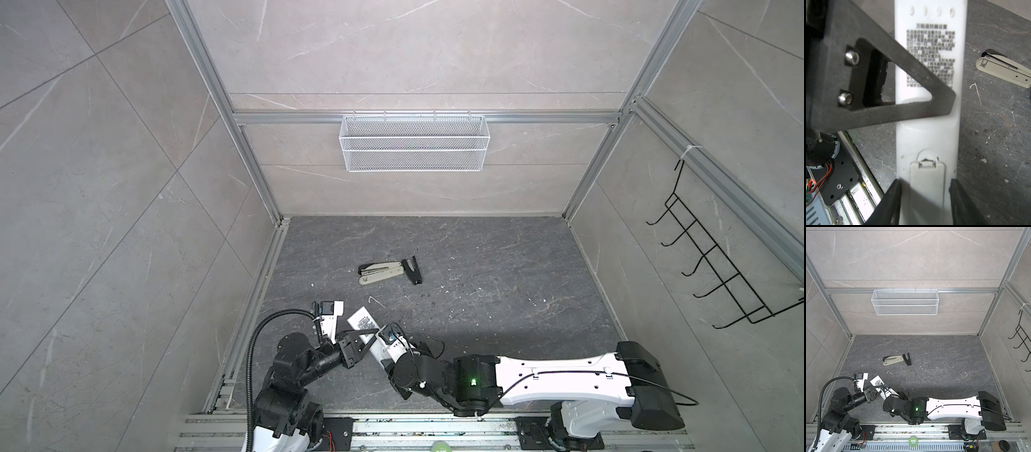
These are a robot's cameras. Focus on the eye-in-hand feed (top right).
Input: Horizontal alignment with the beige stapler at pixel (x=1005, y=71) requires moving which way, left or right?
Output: right
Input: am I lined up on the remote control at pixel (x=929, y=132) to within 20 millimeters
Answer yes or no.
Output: No.
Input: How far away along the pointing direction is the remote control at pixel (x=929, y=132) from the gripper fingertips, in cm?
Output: 0.7
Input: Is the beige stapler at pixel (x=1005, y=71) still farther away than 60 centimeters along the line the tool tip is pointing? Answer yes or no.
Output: No.
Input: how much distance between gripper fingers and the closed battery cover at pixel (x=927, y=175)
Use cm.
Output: 1.6
